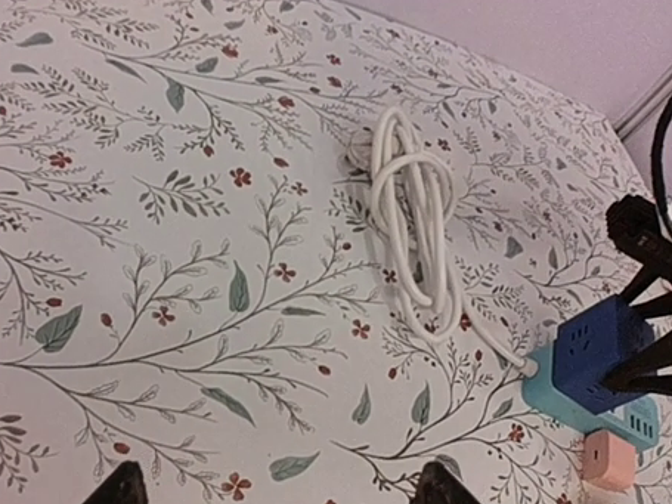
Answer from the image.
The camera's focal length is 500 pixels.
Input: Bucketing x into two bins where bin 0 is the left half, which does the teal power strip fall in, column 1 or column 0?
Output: column 1
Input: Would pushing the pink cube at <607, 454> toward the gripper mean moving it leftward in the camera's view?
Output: yes
